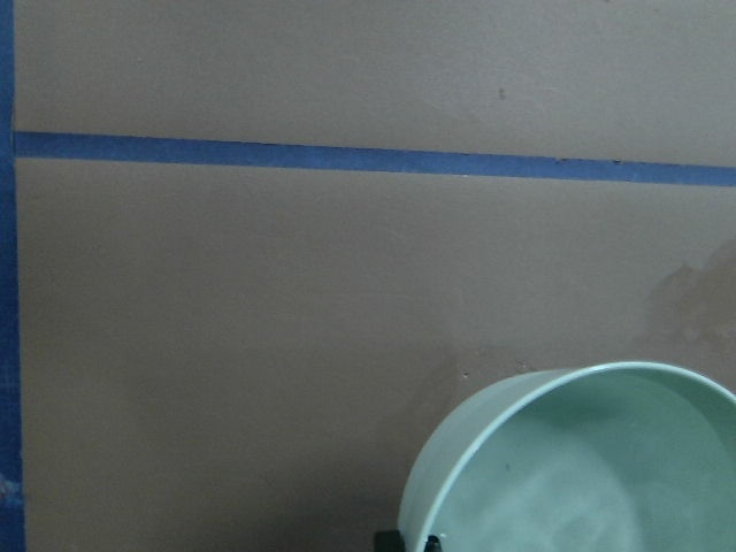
Input: At what distance from the camera does the point at (316, 162) appear?
Output: around 22.9 cm
Input: Is the point at (244, 469) more distant from the camera than 38 cm?
Output: no
Input: distance camera the point at (163, 101)
Output: around 21.6 cm
Input: Distance from camera to the point at (615, 86) minus distance to the point at (213, 242): what is it?
Output: around 3.3 cm
